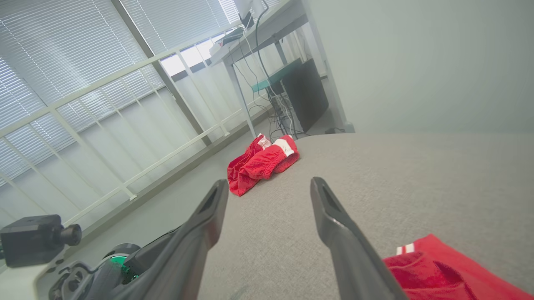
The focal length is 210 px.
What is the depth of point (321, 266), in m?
0.24
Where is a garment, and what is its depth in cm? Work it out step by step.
Position in the image: (275, 158)
Endpoints: (254, 154), (270, 177)
Span in the image = sqrt((270 - 254)**2 + (177 - 154)**2) = 28 px
Actual span ~ 6.7 cm
Distance from the camera = focal length * actual span / span in the image = 210 * 6.7 / 28 = 50.2 cm
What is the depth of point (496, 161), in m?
0.24
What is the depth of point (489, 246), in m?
0.17
